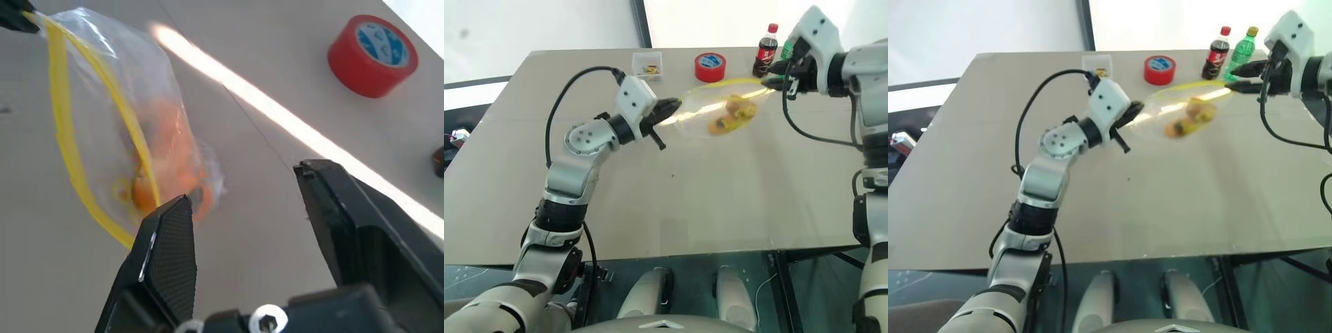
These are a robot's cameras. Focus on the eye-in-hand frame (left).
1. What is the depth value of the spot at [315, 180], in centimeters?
7.4 centimeters
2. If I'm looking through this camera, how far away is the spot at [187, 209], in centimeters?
10.0 centimeters
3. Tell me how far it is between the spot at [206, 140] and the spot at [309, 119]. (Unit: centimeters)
14.5 centimeters
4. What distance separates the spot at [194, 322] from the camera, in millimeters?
55 millimeters
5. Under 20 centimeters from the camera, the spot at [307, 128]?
no
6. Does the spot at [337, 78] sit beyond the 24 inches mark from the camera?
no
